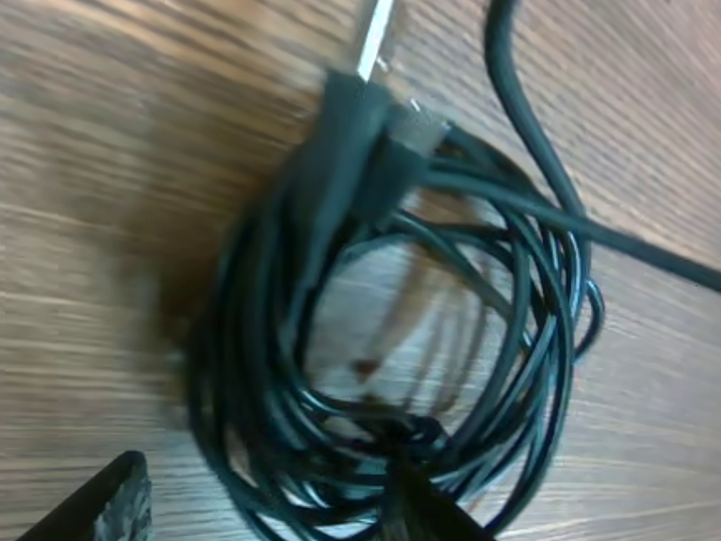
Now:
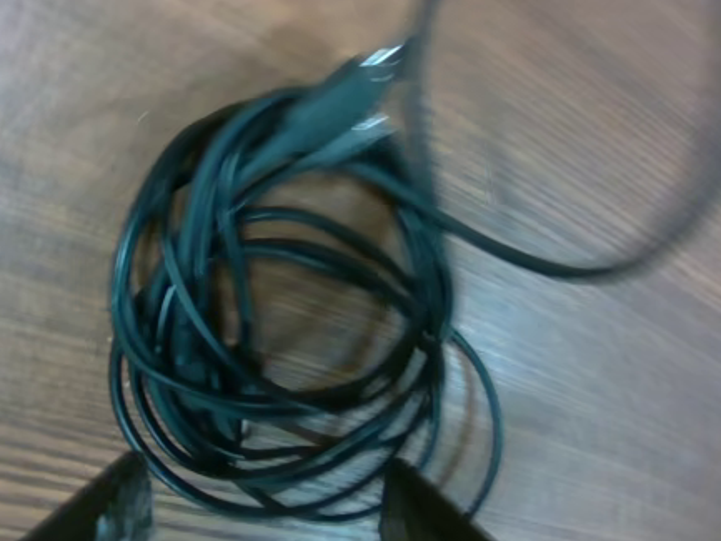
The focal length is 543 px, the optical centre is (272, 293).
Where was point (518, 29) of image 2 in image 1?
out of view
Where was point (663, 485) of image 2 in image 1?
[606, 463]
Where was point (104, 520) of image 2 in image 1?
on the gripper
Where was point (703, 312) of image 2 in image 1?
[656, 274]
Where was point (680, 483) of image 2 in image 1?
[622, 456]
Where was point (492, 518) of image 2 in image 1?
out of view
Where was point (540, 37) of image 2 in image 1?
out of view
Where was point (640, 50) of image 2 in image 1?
out of view
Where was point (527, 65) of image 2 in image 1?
out of view
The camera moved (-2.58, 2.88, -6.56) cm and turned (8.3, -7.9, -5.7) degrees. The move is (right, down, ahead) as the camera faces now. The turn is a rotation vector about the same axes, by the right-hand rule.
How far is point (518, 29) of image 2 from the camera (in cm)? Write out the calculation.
Same point in image 1: out of view, so can't triangulate
Depth ≈ 17.9 cm
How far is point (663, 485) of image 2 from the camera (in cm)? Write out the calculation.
Same point in image 1: (606, 463)
Lens distortion: small
Corrected for the turn = (606, 463) rotated by (-8.3, 7.9, 5.7) degrees = (721, 621)
Disparity in y = 621 - 485 = 136 px
Pixels from centre = 621 - 293 = 328 px
Depth = (focal length · move down - pixels from centre · move ahead) / disparity = (543 · 2.88 - 328 · (-6.56)) / 136 = (1563.84 - (-2151.68)) / 136 = 3715.52 / 136 = 27.3 cm
